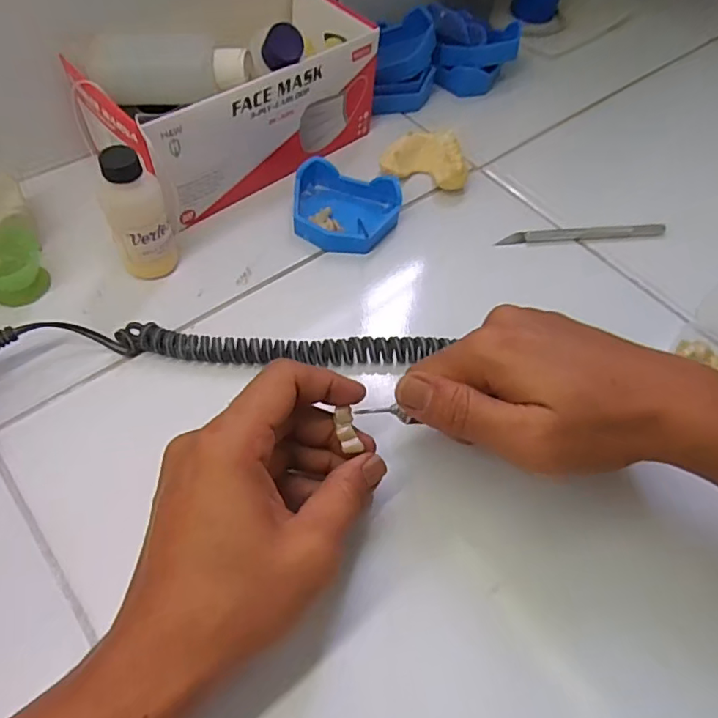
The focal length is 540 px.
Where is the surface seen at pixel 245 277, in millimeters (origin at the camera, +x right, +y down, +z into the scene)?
(-79, -57, 376)

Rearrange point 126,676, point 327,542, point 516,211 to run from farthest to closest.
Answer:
point 516,211 > point 327,542 > point 126,676

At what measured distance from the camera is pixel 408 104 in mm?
487

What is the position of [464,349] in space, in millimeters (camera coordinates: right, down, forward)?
(52, -5, 269)

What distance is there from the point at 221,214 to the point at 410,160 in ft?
0.52

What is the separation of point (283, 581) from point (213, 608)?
27mm

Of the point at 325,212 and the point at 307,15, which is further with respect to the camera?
the point at 307,15

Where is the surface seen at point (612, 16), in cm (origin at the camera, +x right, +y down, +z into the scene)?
(28.6, -38.6, 61.3)

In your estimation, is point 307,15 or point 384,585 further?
point 307,15

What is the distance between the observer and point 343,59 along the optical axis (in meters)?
0.40

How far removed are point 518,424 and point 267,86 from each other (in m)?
0.28

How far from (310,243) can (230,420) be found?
20.5cm

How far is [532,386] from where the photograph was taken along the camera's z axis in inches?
9.65

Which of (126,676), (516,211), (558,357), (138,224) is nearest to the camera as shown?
(126,676)

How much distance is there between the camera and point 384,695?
24.7 centimetres

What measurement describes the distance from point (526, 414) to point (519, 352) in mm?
31

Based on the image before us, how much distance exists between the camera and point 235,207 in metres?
0.41

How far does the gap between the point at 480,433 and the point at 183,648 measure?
0.486 ft

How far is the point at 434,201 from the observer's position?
440 mm

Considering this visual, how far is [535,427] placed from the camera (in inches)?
9.44

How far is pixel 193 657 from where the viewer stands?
19.2 centimetres

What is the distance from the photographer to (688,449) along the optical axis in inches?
9.44

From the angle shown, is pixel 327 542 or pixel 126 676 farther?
pixel 327 542
